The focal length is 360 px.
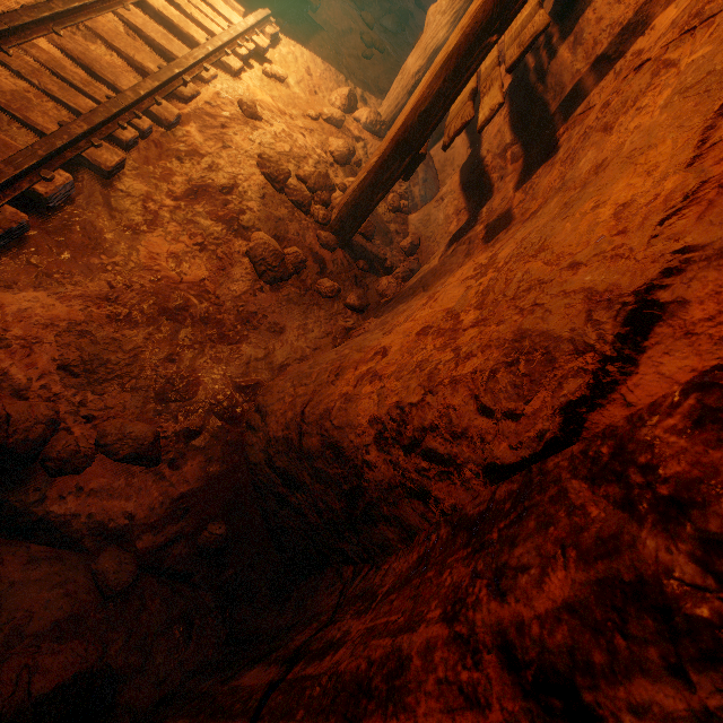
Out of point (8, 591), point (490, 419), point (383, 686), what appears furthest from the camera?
point (8, 591)

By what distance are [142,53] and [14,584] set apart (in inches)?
148

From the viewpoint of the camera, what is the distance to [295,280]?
9.66 feet

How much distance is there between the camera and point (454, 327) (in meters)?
1.59

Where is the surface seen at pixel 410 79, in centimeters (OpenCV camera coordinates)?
(59, -337, 432)

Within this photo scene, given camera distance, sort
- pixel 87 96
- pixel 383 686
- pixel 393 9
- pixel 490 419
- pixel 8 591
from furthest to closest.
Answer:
pixel 393 9, pixel 87 96, pixel 8 591, pixel 490 419, pixel 383 686

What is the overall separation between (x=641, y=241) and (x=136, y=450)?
6.91ft

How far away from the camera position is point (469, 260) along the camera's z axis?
7.55 ft

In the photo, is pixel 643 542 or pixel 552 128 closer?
pixel 643 542

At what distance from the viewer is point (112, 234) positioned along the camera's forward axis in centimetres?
235

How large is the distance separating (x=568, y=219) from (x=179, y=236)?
2404 millimetres

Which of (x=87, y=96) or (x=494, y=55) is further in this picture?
(x=87, y=96)

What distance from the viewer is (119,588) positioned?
151cm

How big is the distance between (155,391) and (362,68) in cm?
597

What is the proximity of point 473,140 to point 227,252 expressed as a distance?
10.9 ft

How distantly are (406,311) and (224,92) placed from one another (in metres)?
2.88

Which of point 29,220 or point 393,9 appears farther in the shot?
point 393,9

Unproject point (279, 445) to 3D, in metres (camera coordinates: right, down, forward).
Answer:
(-0.42, 0.43, 1.84)

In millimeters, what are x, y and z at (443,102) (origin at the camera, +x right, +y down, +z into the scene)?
(521, -1650, 2301)

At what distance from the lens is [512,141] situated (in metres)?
2.98

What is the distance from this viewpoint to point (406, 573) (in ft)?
3.83

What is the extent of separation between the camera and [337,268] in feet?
10.6

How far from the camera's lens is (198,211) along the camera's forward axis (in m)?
2.70
